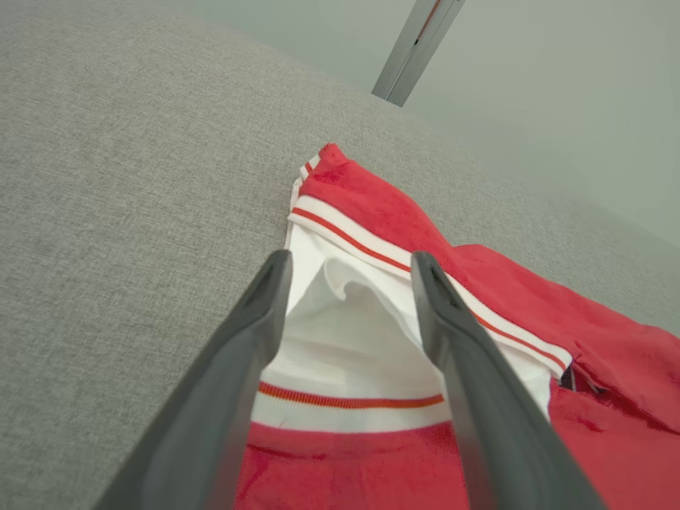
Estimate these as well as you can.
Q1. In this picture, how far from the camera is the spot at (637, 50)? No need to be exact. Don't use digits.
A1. sixty centimetres

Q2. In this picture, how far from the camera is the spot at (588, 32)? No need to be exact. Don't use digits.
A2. fifty-nine centimetres

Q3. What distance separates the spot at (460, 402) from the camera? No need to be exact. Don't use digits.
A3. seven centimetres

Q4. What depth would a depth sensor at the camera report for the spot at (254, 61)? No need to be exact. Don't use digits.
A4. thirty-two centimetres

